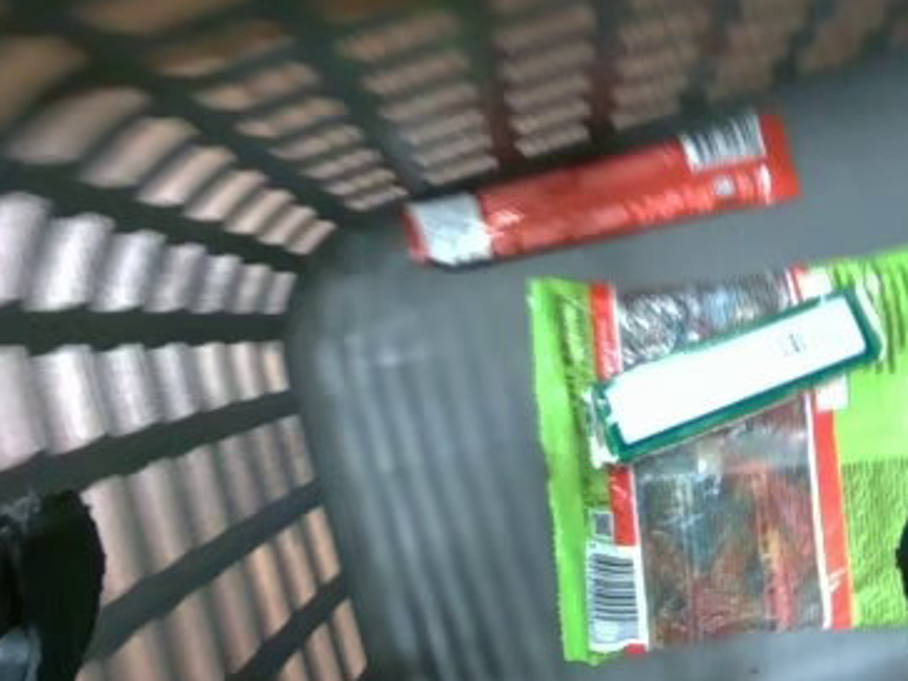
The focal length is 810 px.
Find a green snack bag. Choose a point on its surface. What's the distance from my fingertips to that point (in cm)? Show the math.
Where the fingertips would meet: at (496, 533), depth ~ 9.5 cm
Green snack bag: at (729, 535), depth ~ 29.3 cm
Forward = object depth - fingertip depth = 29.3 - 9.5 = 19.8 cm
Right of the fingertips ~ 8.2 cm
Down from the fingertips ~ 7.1 cm
Distance = sqrt(forward**2 + right**2 + down**2) = sqrt(19.8**2 + 8.2**2 + 7.1**2) = 22.6 cm
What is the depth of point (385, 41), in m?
0.191
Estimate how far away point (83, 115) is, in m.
0.174
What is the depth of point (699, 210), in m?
0.315
